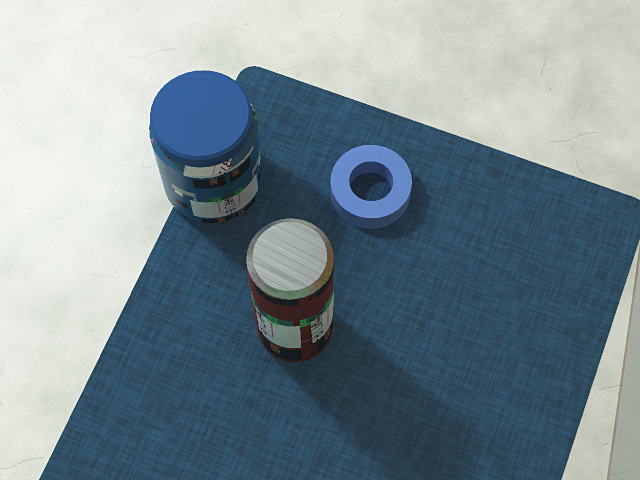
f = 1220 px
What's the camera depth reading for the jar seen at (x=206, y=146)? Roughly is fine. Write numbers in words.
Eight hundred three millimetres.

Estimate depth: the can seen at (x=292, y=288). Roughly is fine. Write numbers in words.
Seven hundred thirty-one millimetres.

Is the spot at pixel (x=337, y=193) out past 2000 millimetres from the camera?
Nope.

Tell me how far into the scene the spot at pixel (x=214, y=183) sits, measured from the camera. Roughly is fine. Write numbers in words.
Eight hundred twenty-nine millimetres.

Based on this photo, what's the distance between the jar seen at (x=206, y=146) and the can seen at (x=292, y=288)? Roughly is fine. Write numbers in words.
One hundred twenty-nine millimetres.

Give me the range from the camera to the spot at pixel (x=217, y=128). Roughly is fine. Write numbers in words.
Eight hundred eight millimetres.

